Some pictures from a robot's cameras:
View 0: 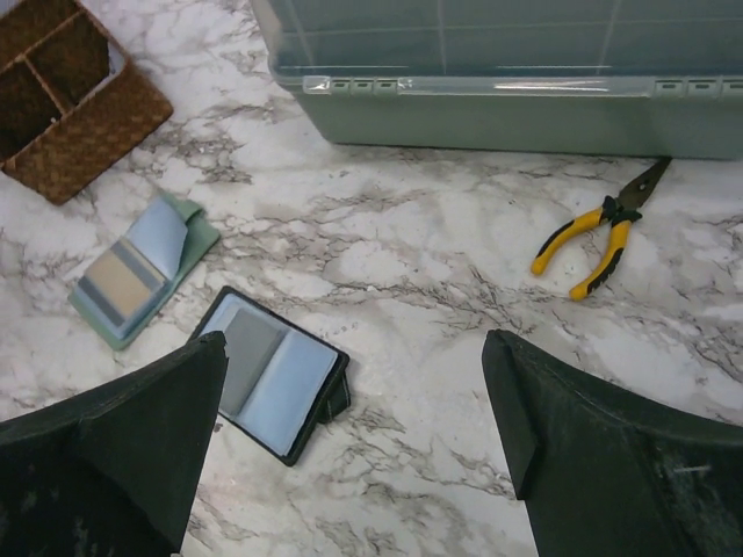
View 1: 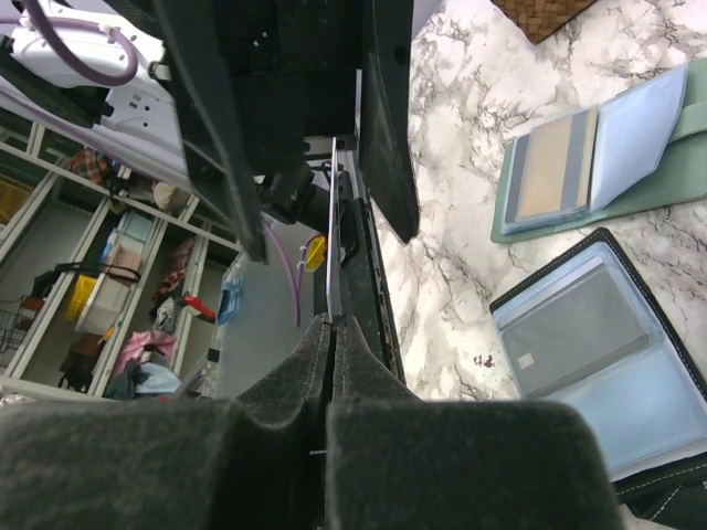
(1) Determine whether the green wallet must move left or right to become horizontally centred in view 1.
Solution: left
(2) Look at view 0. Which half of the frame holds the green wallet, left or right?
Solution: left
